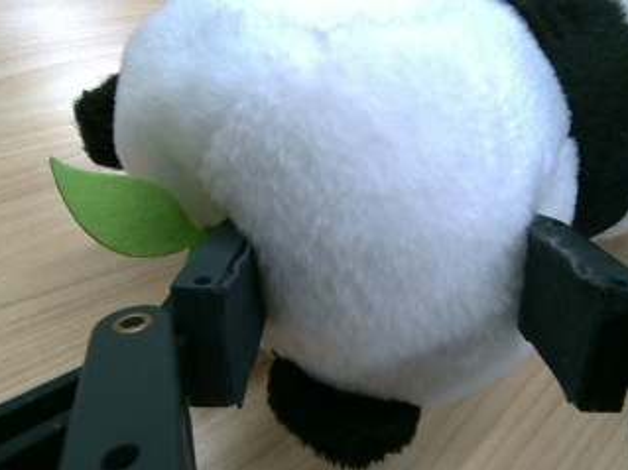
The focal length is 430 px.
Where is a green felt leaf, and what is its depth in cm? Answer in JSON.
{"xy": [128, 213], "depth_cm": 11.2}
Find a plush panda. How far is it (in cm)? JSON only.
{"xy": [375, 126], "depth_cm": 9.2}
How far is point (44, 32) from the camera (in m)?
0.240
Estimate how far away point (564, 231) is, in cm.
8.5
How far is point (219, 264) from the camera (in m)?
0.076
